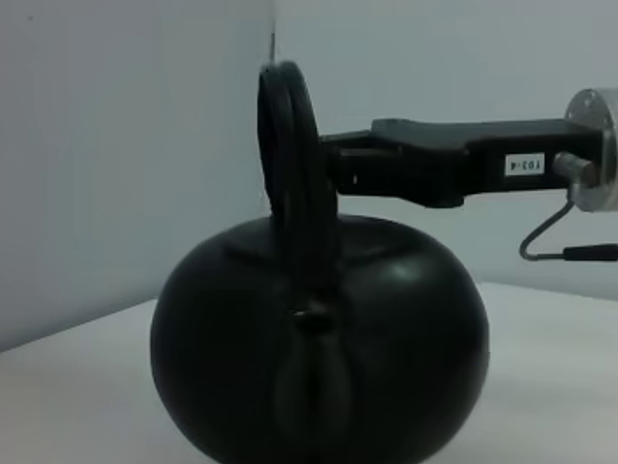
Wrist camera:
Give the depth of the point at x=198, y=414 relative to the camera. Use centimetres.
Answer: ~37.0 centimetres
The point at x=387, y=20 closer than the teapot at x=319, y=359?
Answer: nope
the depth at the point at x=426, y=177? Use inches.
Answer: ~17.1 inches
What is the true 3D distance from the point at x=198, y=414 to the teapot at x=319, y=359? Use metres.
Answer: ~0.052 metres
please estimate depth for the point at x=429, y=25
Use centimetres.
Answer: ~89.0 centimetres
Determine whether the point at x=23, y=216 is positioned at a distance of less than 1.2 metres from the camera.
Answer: yep
